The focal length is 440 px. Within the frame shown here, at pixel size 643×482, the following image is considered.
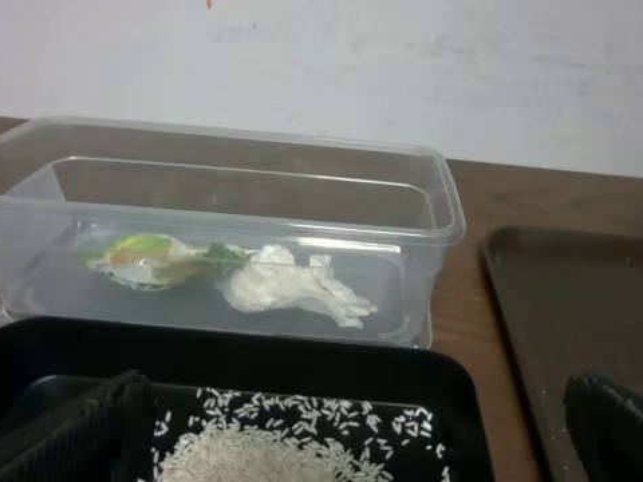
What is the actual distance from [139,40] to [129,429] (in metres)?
0.570

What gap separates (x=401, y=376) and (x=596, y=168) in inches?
19.56

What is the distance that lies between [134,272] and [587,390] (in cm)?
26.8

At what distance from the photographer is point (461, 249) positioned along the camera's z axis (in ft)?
1.331

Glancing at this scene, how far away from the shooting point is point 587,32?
49.0 cm

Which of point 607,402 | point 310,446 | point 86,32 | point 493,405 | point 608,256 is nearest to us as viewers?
point 607,402

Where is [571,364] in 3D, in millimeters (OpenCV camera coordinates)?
(174, 86, 287)

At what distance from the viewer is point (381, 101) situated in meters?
0.559

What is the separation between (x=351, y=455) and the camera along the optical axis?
0.233 metres

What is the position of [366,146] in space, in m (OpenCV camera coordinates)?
(0.037, -0.077, 0.353)

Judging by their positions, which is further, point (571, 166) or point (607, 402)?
point (571, 166)

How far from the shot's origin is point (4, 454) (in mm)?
67

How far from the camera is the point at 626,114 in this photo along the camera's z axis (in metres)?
0.532

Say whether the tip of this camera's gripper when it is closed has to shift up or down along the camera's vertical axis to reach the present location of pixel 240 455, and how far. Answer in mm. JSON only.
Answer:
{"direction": "down", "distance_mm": 79}

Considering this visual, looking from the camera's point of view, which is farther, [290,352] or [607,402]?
[290,352]

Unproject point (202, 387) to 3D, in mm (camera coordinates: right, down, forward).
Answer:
(-71, 89, 270)

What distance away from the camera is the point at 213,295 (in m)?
0.291

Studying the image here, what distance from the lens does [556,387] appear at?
0.894 ft

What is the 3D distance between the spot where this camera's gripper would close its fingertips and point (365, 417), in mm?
174

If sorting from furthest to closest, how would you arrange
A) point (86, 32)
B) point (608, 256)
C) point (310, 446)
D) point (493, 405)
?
point (86, 32), point (608, 256), point (493, 405), point (310, 446)

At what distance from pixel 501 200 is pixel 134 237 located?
39.8cm

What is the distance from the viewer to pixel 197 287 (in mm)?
289

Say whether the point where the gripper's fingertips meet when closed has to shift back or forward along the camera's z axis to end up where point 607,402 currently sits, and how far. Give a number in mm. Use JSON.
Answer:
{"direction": "back", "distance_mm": 21}

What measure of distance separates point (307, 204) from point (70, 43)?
40.5 cm

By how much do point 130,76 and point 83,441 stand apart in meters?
0.590

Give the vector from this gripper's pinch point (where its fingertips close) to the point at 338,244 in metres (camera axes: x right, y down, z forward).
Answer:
(0.003, -0.032, 0.158)

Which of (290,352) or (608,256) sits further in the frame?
(608,256)
